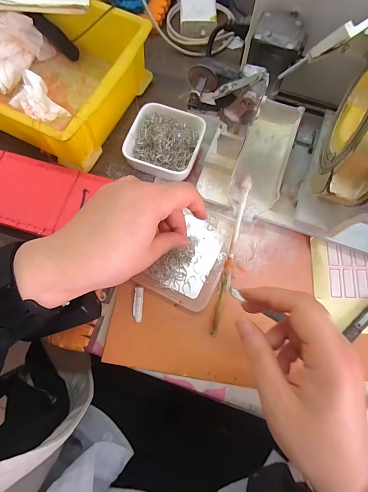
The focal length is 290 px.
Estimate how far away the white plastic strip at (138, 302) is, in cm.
29.5
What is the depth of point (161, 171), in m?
0.32
